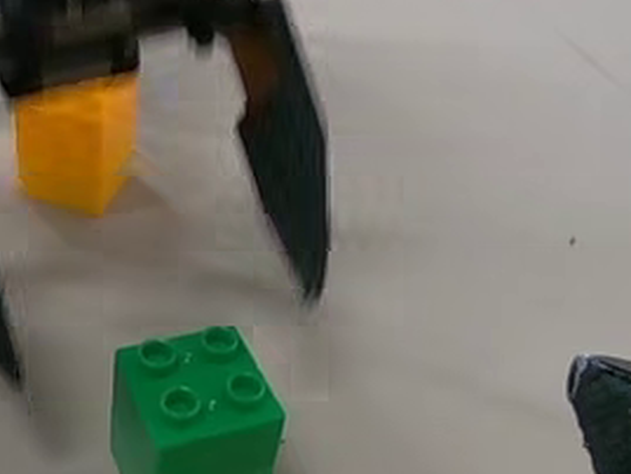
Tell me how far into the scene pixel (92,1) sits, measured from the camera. 7.6 in
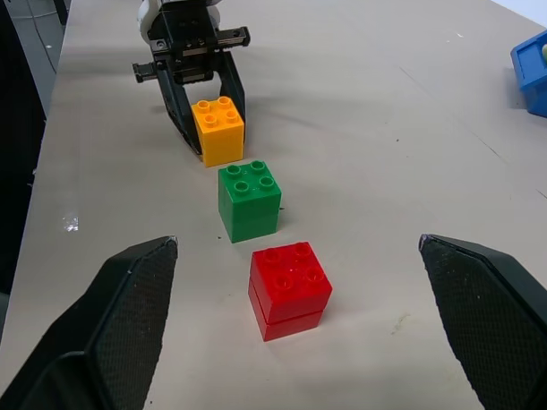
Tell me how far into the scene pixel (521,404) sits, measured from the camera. 2.5 in
